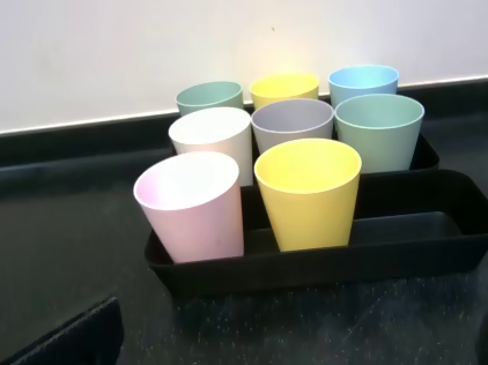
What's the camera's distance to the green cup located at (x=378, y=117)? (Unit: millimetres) Around 369mm
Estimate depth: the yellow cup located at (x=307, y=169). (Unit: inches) Around 11.7in
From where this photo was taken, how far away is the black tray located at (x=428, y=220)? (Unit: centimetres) Around 33.3cm
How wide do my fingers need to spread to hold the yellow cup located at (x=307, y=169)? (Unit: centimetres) Around 6.3cm
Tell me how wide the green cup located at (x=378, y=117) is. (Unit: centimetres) Around 6.7cm
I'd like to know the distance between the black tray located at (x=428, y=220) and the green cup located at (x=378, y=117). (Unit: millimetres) Around 112mm
